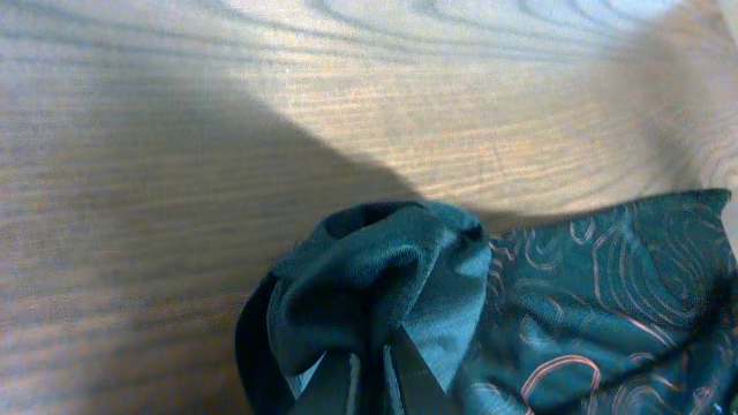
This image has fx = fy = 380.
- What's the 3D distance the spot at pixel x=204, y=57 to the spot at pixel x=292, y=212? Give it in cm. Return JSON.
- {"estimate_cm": 10.8}
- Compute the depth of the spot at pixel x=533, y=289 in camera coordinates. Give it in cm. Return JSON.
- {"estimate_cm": 29.1}
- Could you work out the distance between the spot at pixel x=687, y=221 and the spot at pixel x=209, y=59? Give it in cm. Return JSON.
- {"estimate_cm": 50.8}
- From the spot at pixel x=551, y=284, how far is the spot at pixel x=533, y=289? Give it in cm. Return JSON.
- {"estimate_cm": 2.3}
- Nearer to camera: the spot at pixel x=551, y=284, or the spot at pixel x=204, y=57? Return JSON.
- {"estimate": "spot at pixel x=204, y=57"}
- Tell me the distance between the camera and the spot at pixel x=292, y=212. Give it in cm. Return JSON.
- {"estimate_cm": 22.5}
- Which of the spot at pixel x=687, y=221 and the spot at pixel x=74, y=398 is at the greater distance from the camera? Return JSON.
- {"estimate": "spot at pixel x=687, y=221"}
